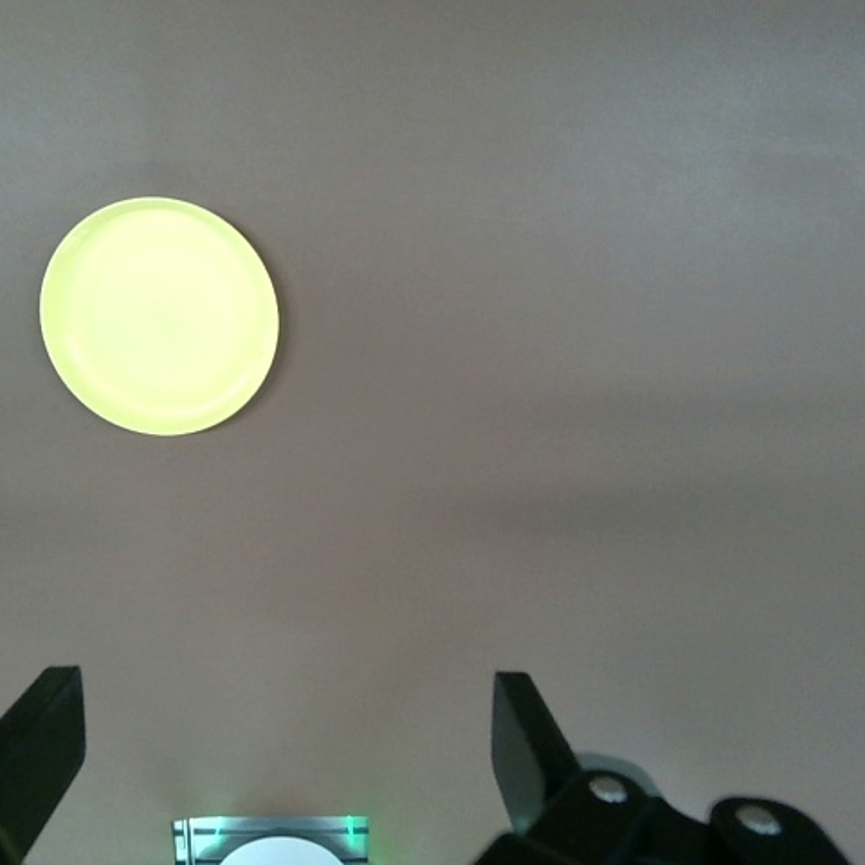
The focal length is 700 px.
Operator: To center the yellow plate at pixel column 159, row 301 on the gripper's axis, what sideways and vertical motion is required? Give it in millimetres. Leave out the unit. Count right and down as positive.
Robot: -130, -120
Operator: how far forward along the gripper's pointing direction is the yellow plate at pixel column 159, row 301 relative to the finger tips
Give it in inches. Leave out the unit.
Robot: 16.1
